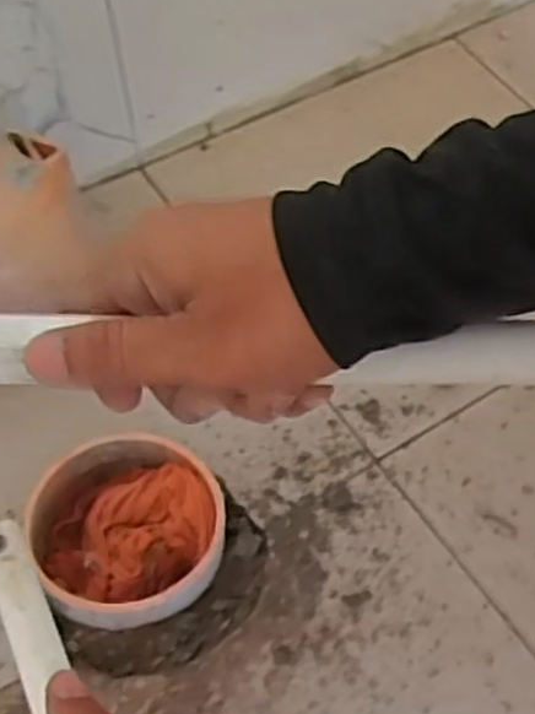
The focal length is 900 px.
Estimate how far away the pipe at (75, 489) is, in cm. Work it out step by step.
Endpoints: (24, 531), (226, 531)
Real size ≈ 11.7 cm
Size in pixels = 226 − 24 = 202 px
Depth = focal length × real size / size in pixels = 900 × 11.7 / 202 = 52.1 cm
